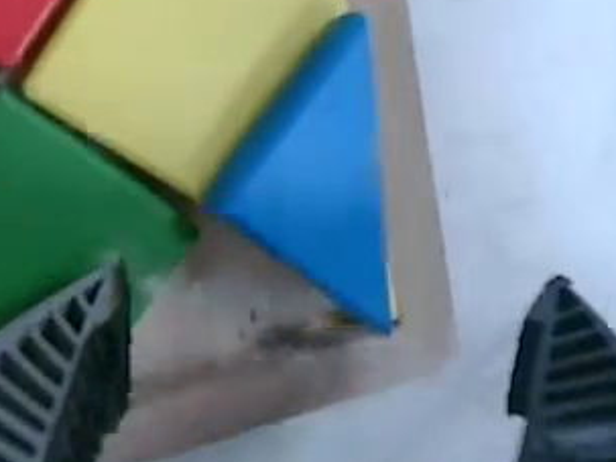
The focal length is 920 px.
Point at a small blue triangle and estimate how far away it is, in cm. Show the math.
Location: (318, 176)
Edge pixels: (212, 185), (382, 172)
Apparent size = √((382 − 212)² + (185 − 172)²) = 170 px
True size ≈ 2.5 cm
Depth = focal length × true size / apparent size = 920 × 2.5 / 170 = 13.5 cm
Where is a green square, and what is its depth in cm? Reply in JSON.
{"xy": [11, 233], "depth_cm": 12.6}
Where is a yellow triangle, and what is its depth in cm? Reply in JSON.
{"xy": [186, 31], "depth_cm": 12.9}
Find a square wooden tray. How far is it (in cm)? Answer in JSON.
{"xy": [399, 51], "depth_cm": 13.9}
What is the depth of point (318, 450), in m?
0.15
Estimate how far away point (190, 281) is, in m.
0.14
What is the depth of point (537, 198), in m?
0.16
